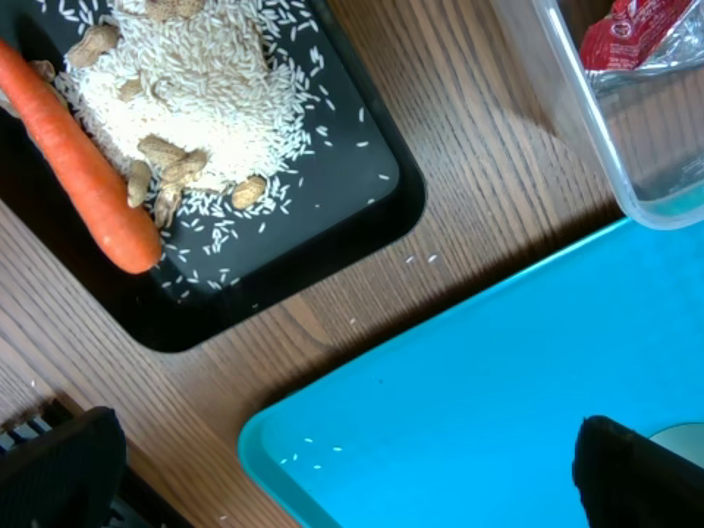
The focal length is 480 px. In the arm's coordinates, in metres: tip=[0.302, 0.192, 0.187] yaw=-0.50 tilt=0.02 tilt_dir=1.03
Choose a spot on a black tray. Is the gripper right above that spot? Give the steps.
Black tray: pixel (354, 210)
Going straight down, the gripper lands at: (349, 179)
Error right in the picture ≈ 0.002 m
Error up in the picture ≈ -0.019 m
Picture right, in the arm's axes = (cos(yaw), sin(yaw)) = (cos(-0.50), sin(-0.50)) = (0.878, -0.479)
Picture up, in the arm's axes = (-sin(yaw), cos(yaw)) = (0.479, 0.878)
Move = error right × picture right + error up × picture up = 0.002 × (0.878, -0.479) + (-0.019) × (0.479, 0.878) = (-0.007, -0.018) m
New position = tip + move = (0.302, 0.192) + (-0.007, -0.018) = (0.295, 0.174) m
Distance to move = √((-0.007)² + (-0.018)²) = 0.019 m
Lined up (within 0.02 m)? 0.019 < 0.02, so yes
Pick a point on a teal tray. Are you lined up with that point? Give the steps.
Teal tray: pixel (650, 330)
Going straight down, the gripper lands at: (349, 179)
Error right in the picture ≈ 0.199 m
Error up in the picture ≈ -0.099 m
Picture right, in the arm's axes = (cos(yaw), sin(yaw)) = (cos(-0.50), sin(-0.50)) = (0.878, -0.479)
Picture up, in the arm's axes = (-sin(yaw), cos(yaw)) = (0.479, 0.878)
Move = error right × picture right + error up × picture up = 0.199 × (0.878, -0.479) + (-0.099) × (0.479, 0.878) = (0.127, -0.182) m
New position = tip + move = (0.302, 0.192) + (0.127, -0.182) = (0.429, 0.010) m
Distance to move = √(0.127² + (-0.182)²) = 0.222 m
Lined up (within 0.02 m)? 0.222 ≥ 0.02, so no
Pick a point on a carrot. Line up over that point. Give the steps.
Carrot: pixel (122, 229)
Going straight down, the gripper lands at: (349, 179)
Error right in the picture ≈ -0.122 m
Error up in the picture ≈ -0.022 m
Picture right, in the arm's axes = (cos(yaw), sin(yaw)) = (cos(-0.50), sin(-0.50)) = (0.878, -0.479)
Picture up, in the arm's axes = (-sin(yaw), cos(yaw)) = (0.479, 0.878)
Move = error right × picture right + error up × picture up = -0.122 × (0.878, -0.479) + (-0.022) × (0.479, 0.878) = (-0.118, 0.039) m
New position = tip + move = (0.302, 0.192) + (-0.118, 0.039) = (0.184, 0.231) m
Distance to move = √((-0.118)² + 0.039²) = 0.124 m
Lined up already (within 0.02 m)? 0.124 ≥ 0.02, so no
